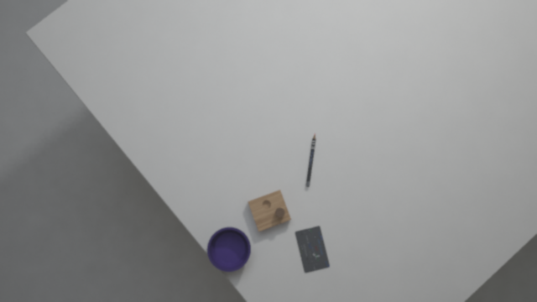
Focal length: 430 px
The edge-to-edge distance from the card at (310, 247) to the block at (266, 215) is 0.03 metres.
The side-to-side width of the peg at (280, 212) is 0.02 metres.
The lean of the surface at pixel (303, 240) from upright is 90°.
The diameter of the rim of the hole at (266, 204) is 0.02 metres.
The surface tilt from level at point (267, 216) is 0°.
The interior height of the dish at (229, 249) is 0.03 metres.
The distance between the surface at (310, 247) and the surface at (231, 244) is 0.16 metres.
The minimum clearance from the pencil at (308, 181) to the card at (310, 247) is 0.08 metres.
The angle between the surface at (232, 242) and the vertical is 90°.
